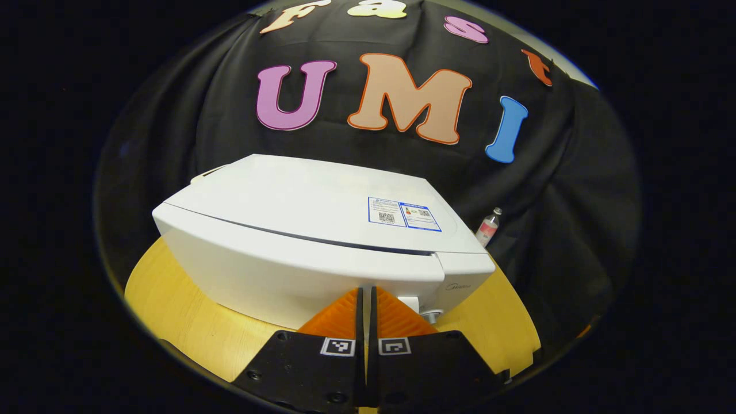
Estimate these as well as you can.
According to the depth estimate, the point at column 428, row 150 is 50.3 cm from the camera.
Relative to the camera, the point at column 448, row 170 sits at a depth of 52.7 cm.
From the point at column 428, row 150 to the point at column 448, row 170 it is 9.9 cm.
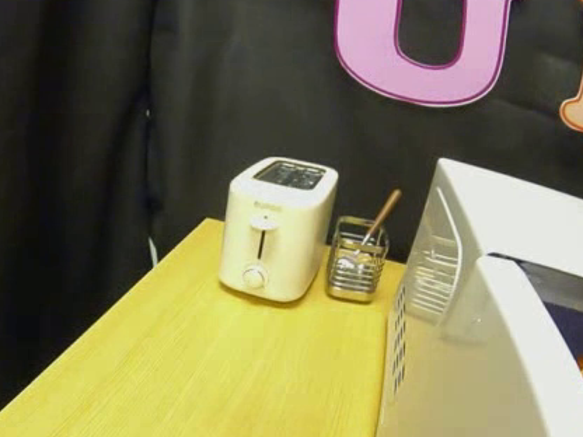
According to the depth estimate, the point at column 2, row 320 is 52.2 cm from the camera.
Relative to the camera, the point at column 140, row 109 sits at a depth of 77.5 cm.
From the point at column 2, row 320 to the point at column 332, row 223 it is 57.1 cm.
